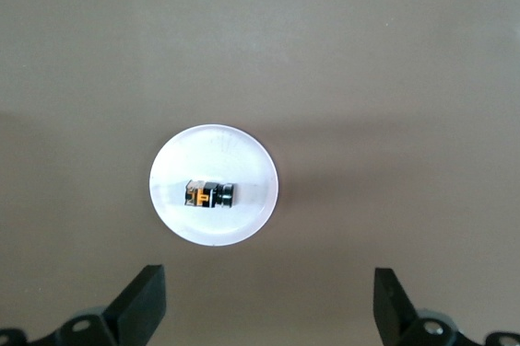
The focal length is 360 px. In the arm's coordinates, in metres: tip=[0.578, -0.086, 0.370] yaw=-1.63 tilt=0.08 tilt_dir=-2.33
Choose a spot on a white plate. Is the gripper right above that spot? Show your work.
White plate: at (240, 155)
Going straight down, the gripper lands at: (271, 145)
Error right in the image: about -0.046 m
Error up in the image: about -0.014 m
Image right, in the arm's axes = (cos(yaw), sin(yaw)) = (cos(-1.63), sin(-1.63)) = (-0.059, -0.998)
Image up, in the arm's axes = (-sin(yaw), cos(yaw)) = (0.998, -0.059)
Move = error right * image right + error up * image up = -0.046 * (-0.059, -0.998) + (-0.014) * (0.998, -0.059) = (-0.011, 0.047) m
New position = tip + move = (0.578, -0.086) + (-0.011, 0.047) = (0.567, -0.039) m
Distance to move = sqrt((-0.011)^2 + 0.047^2) = 0.048 m
Lined up (within 0.02 m)? 0.048 >= 0.02, so no
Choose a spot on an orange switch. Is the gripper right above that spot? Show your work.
Orange switch: at (208, 195)
Going straight down, the gripper lands at: (271, 145)
Error right in the image: about -0.089 m
Error up in the image: about -0.063 m
Image right, in the arm's axes = (cos(yaw), sin(yaw)) = (cos(-1.63), sin(-1.63)) = (-0.059, -0.998)
Image up, in the arm's axes = (-sin(yaw), cos(yaw)) = (0.998, -0.059)
Move = error right * image right + error up * image up = -0.089 * (-0.059, -0.998) + (-0.063) * (0.998, -0.059) = (-0.058, 0.093) m
New position = tip + move = (0.578, -0.086) + (-0.058, 0.093) = (0.520, 0.007) m
Distance to move = sqrt((-0.058)^2 + 0.093^2) = 0.110 m
Lined up (within 0.02 m)? 0.110 >= 0.02, so no
